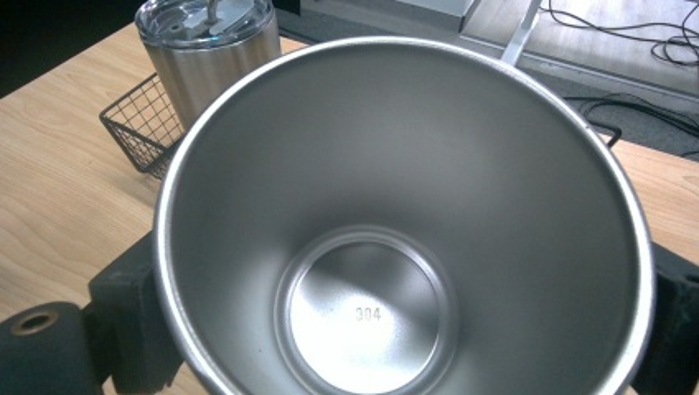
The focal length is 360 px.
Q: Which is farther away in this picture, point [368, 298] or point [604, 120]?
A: Of point [368, 298] and point [604, 120], the more distant from the viewpoint is point [604, 120].
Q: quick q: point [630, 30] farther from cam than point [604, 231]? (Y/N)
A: Y.
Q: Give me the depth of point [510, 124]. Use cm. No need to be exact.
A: The camera's distance to point [510, 124] comes out to 8 cm.
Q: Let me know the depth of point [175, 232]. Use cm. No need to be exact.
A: The camera's distance to point [175, 232] comes out to 6 cm.
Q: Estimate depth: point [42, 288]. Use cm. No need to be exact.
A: The estimated depth of point [42, 288] from the camera is 29 cm.
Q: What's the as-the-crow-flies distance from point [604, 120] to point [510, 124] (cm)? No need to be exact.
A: The Euclidean distance from point [604, 120] to point [510, 124] measures 160 cm.
